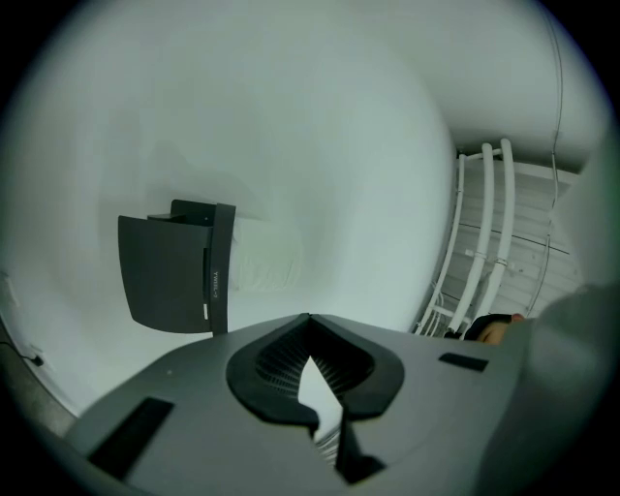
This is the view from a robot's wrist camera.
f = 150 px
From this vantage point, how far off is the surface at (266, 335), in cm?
7 cm

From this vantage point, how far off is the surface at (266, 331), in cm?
8 cm

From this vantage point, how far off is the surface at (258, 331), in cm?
7 cm

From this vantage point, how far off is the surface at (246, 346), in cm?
6 cm

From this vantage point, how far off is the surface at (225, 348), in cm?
6 cm

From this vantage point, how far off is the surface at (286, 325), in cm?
8 cm

